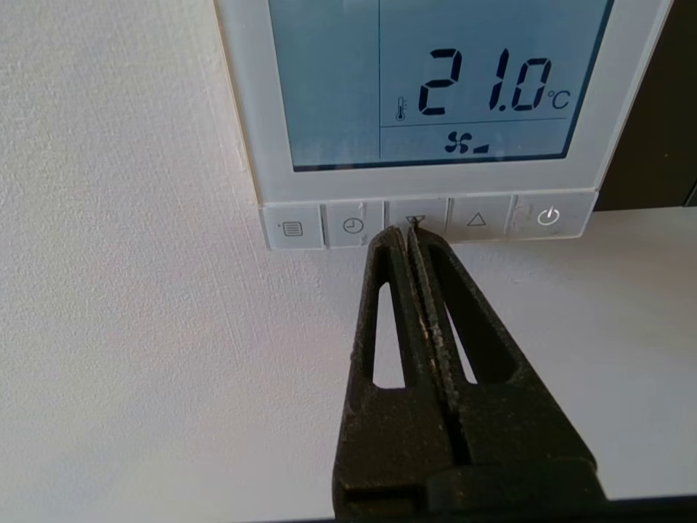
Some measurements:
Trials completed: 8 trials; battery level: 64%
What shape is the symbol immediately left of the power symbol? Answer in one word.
Triangle
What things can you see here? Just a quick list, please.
Thermostat with buttons, black gripper, white wall
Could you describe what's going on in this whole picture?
A black two-fingered gripper points up at a pale thermostat on a white textured wall, with its tips at the middle button. The thermostat's screen reads 21.0 °C and shows a fan symbol, with a row of five buttons below it.
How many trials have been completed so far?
8 trials have been completed so far.
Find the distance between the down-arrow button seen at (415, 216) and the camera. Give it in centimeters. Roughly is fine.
Approx. 12 cm.
